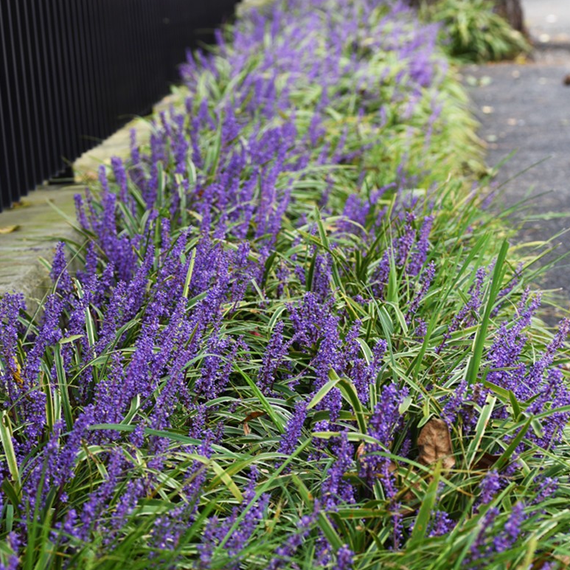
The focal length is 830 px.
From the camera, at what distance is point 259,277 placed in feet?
9.52

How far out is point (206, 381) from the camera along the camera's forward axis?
217 cm

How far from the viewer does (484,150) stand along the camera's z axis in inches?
261

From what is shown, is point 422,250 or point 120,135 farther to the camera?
point 120,135

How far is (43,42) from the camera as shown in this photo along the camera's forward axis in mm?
3995

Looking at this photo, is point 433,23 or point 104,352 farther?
point 433,23

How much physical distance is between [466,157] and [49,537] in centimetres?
478

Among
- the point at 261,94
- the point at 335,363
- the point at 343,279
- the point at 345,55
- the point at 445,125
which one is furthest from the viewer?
the point at 345,55

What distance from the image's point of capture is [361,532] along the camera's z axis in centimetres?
177

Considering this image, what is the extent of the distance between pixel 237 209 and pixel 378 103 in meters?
3.00

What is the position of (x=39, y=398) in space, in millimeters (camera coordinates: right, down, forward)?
(-581, 269, 1956)

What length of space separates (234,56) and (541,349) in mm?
4541

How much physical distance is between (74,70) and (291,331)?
245cm

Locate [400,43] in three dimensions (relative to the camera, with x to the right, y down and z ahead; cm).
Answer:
(108, -227, 781)

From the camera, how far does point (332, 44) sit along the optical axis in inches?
293

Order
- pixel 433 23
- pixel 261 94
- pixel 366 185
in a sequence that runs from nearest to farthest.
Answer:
1. pixel 366 185
2. pixel 261 94
3. pixel 433 23

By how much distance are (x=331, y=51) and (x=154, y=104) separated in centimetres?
161

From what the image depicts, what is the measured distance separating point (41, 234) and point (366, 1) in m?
7.54

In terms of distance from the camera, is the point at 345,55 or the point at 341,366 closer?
the point at 341,366

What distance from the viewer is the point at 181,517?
1.71m

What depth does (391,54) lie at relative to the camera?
723 cm

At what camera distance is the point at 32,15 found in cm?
389

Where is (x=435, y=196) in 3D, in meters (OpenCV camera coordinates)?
(0.80, -0.47, 4.39)
